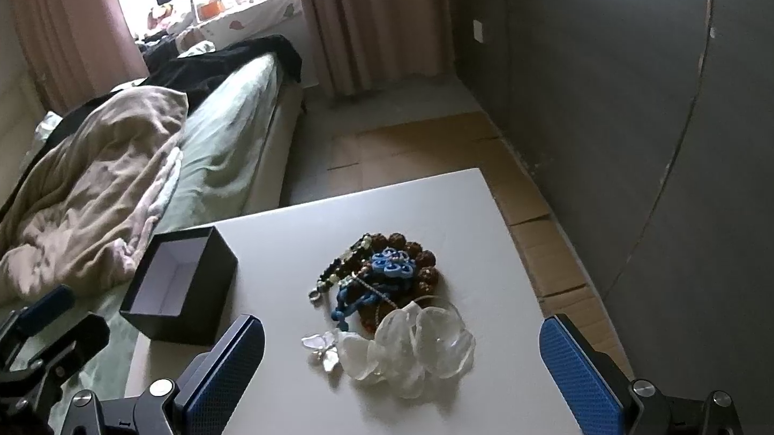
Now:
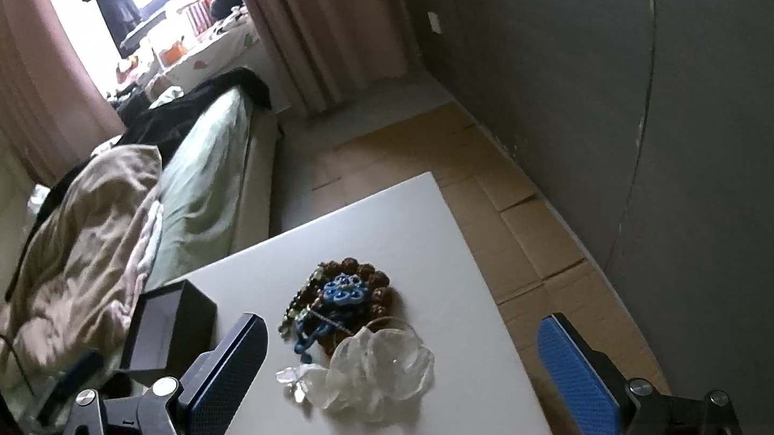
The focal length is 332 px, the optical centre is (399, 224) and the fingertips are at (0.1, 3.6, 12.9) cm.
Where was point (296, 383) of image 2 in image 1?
[325, 351]
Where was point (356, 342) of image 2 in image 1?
[404, 316]
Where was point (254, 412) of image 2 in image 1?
[273, 378]
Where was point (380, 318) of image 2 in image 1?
[427, 296]
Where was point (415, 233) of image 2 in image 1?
[462, 222]
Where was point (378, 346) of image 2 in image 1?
[425, 323]
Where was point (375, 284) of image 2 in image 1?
[423, 262]
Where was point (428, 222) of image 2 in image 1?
[475, 214]
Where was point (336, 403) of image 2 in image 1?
[372, 376]
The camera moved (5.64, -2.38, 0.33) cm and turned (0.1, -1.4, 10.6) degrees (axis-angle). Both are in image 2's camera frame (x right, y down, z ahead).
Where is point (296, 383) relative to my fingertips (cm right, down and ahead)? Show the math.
Match in image 1: (325, 351)
Lens distortion: too large to triangulate
Estimated depth: about 26.2 cm
Right of the camera: about -9.3 cm
Down from the camera: about 14.3 cm
Offset = (right, down, depth) - fingertips = (-9.3, 14.3, 26.2) - (0.1, 3.6, 12.9) = (-9.4, 10.7, 13.3) cm
Would the fingertips close on that exact spot? no
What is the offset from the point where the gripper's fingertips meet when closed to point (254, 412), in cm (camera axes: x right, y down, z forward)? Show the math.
Match in image 1: (273, 378)
Lens distortion: too large to triangulate
Estimated depth: about 25.1 cm
Right of the camera: about -13.6 cm
Down from the camera: about 17.6 cm
Offset = (right, down, depth) - fingertips = (-13.6, 17.6, 25.1) - (0.1, 3.6, 12.9) = (-13.7, 14.0, 12.2) cm
Would the fingertips close on that exact spot? no
